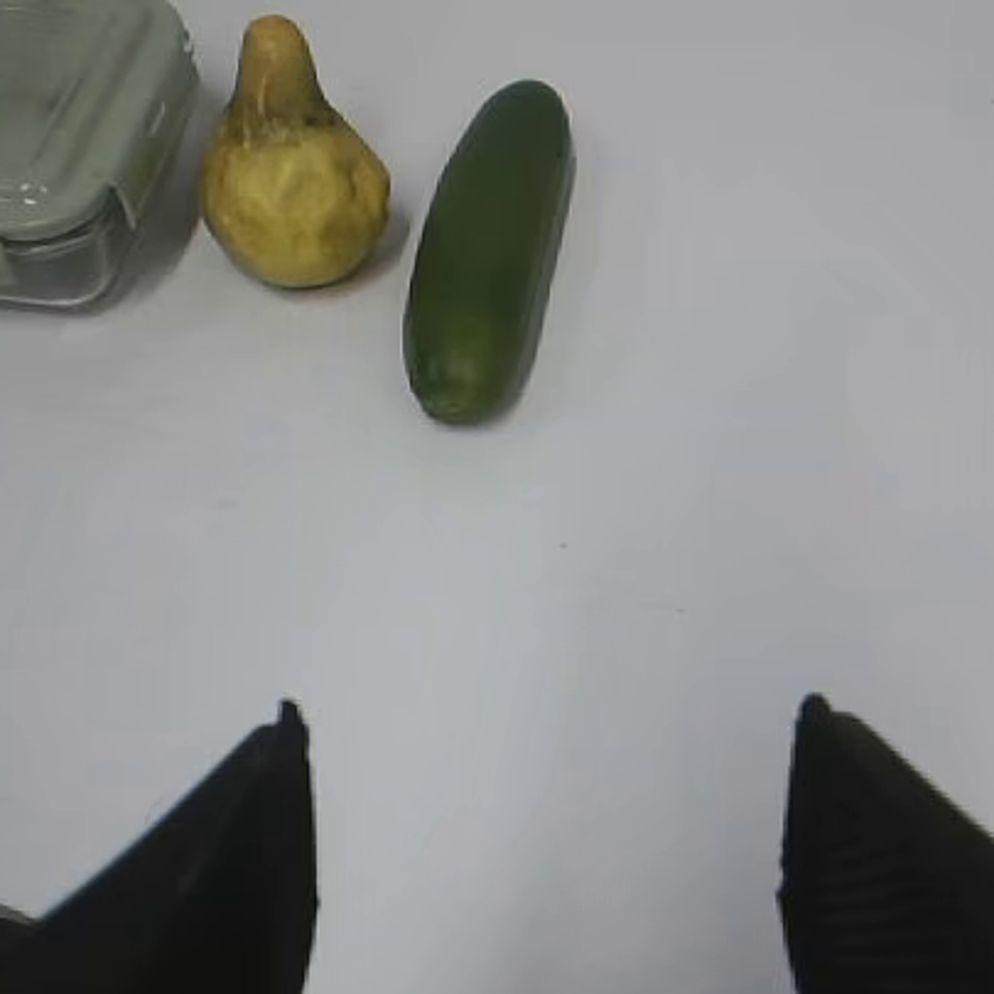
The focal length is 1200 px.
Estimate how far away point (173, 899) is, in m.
0.083
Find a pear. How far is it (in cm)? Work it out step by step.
Pixel: (293, 173)
Endpoints: (202, 209), (346, 120)
Apparent size = sqrt((346 - 202)**2 + (209 - 120)**2) = 169 px
Real size ~ 6.0 cm
Distance from the camera = focal length * real size / apparent size = 1200 * 6.0 / 169 = 42.6 cm
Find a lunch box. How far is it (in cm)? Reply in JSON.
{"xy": [13, 143], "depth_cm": 41.1}
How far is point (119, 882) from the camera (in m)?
0.086
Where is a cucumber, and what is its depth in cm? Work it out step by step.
Pixel: (489, 241)
Endpoints: (421, 237), (552, 267)
Apparent size = sqrt((552 - 421)**2 + (267 - 237)**2) = 134 px
Real size ~ 5.0 cm
Distance from the camera = focal length * real size / apparent size = 1200 * 5.0 / 134 = 44.8 cm
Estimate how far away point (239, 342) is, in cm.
44.4
